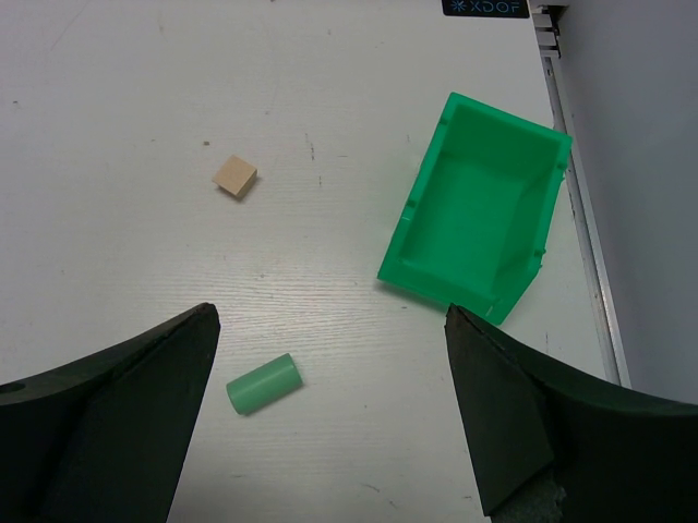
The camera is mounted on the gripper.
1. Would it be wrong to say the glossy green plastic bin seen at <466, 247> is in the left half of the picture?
yes
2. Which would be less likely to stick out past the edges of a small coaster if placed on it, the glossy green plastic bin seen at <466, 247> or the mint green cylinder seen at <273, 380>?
the mint green cylinder
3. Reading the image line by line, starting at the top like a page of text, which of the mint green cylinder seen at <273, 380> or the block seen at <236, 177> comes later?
the mint green cylinder
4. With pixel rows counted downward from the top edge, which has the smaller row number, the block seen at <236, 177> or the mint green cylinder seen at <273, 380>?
the block
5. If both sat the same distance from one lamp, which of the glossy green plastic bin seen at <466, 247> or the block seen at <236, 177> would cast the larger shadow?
the glossy green plastic bin
